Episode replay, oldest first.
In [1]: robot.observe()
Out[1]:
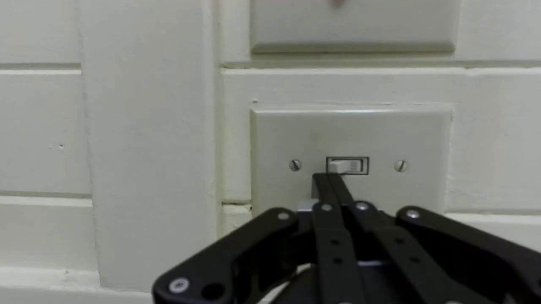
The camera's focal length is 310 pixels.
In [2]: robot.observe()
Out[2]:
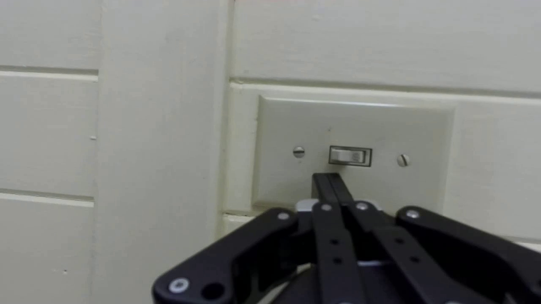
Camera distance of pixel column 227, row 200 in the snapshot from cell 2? It's 19.2 centimetres away.
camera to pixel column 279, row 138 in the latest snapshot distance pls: The camera is 18.2 centimetres from pixel column 279, row 138 in the latest snapshot.
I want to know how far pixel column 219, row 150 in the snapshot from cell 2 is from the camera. It's about 17.9 centimetres away.
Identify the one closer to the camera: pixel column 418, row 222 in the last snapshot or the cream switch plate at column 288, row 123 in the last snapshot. Looks like pixel column 418, row 222 in the last snapshot.
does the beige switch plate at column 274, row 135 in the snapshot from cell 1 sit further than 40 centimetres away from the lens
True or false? False.
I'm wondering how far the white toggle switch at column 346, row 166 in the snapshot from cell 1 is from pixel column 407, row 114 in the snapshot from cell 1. Estimated: 4.3 centimetres.
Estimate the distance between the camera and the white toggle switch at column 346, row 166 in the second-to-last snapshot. 17.5 centimetres from the camera.
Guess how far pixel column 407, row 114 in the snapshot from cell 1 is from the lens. It's roughly 17.1 centimetres from the lens.
